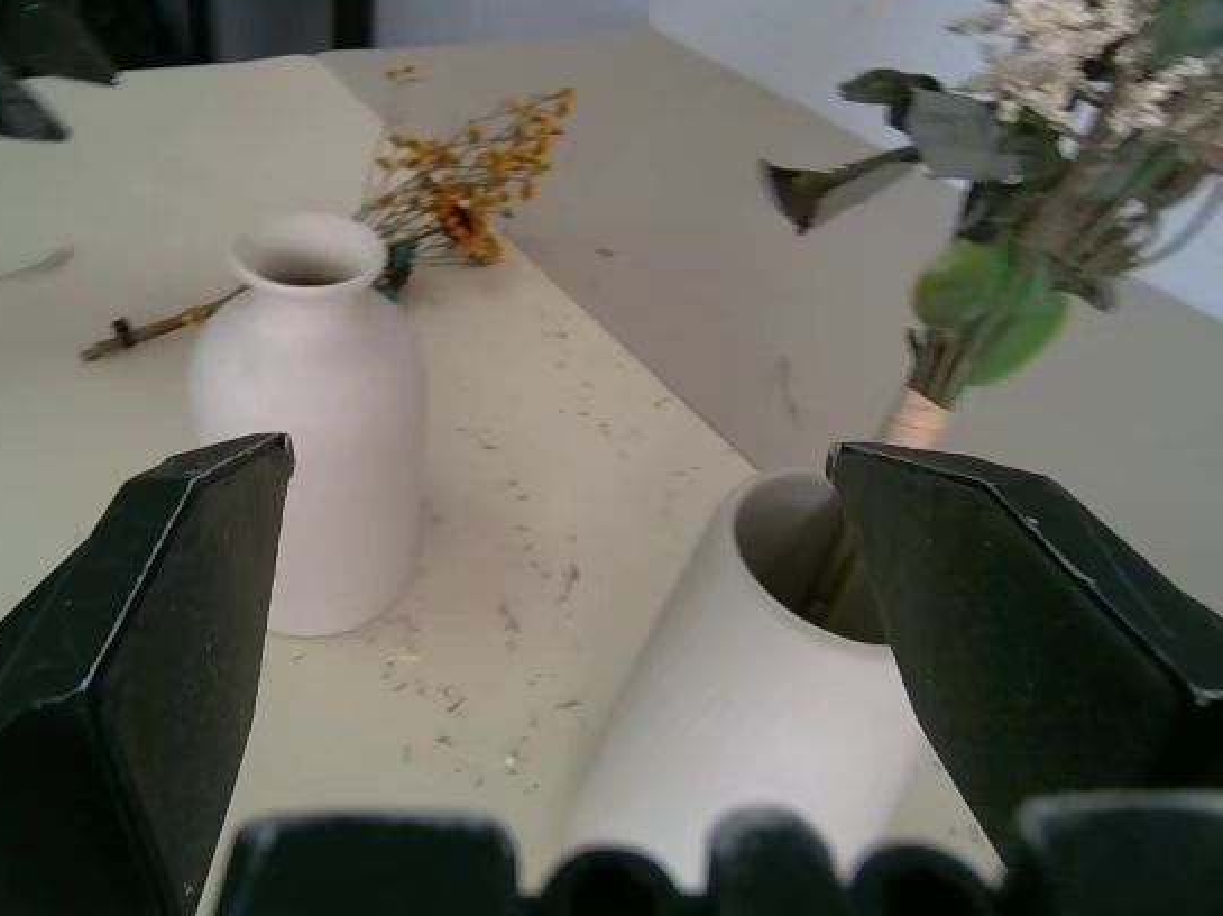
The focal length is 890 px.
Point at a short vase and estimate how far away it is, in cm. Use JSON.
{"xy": [308, 411], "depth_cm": 26.2}
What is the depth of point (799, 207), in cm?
17.8
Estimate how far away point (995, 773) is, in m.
0.074
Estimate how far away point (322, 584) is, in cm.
30.2
